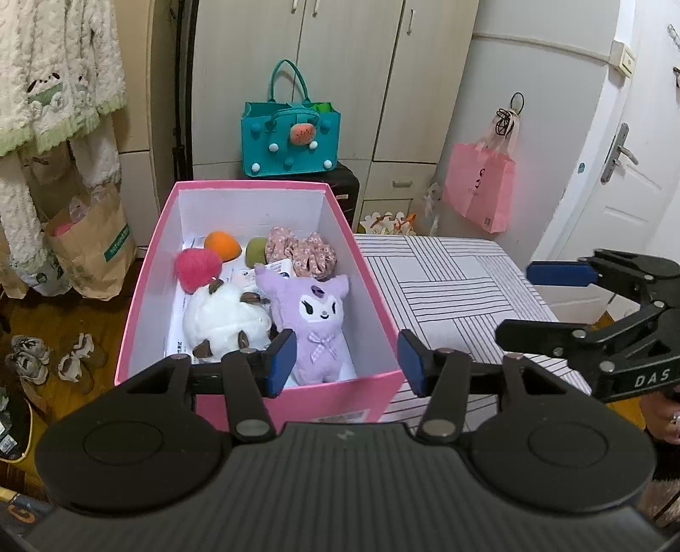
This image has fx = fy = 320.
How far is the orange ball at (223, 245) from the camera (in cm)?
42.9
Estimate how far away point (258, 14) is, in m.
0.734
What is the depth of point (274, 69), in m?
0.845
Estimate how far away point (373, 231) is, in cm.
138.4
